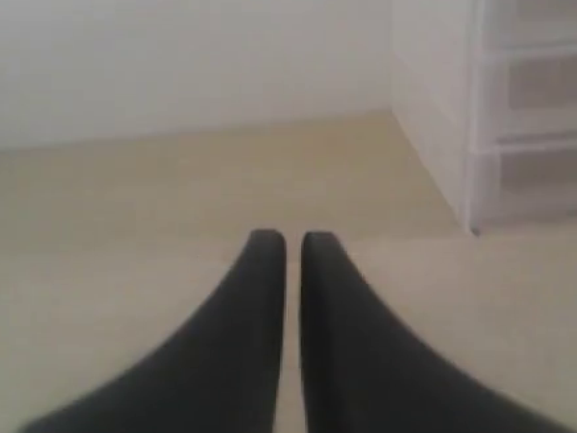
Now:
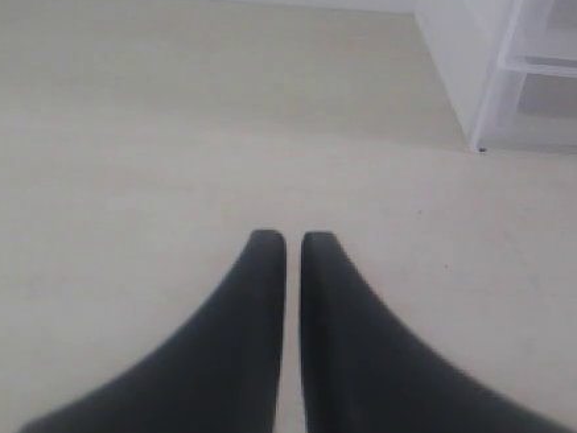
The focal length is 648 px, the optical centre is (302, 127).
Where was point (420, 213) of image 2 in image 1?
[426, 309]
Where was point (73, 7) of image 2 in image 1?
[71, 161]
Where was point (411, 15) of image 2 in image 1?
[389, 109]
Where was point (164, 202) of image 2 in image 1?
hidden
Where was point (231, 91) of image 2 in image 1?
[229, 217]
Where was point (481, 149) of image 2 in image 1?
[474, 231]
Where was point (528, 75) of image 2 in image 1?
[503, 156]
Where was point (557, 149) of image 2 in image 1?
[549, 219]
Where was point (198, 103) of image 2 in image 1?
[199, 235]
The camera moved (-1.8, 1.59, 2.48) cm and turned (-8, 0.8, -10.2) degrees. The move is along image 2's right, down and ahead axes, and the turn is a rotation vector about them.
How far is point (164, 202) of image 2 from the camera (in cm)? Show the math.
Match in image 1: hidden, so can't triangulate
Depth by eye ≈ 40.1 cm
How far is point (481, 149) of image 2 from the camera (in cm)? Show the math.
Match in image 1: (474, 231)
Lens distortion: small
Without the rotation = (474, 231) rotated by (8, -0.8, 10.2) degrees = (449, 167)
Parallax in x = 449 - 481 = -32 px
Pixels from centre = 449 - 302 = 147 px
Depth = (focal length · move right - pixels from centre · move ahead) / parallax = (648 · (-1.8) - 147 · 2.48) / (-32) = (-1166.4 - 364.56) / (-32) = -1530.96 / (-32) = 47.8 cm
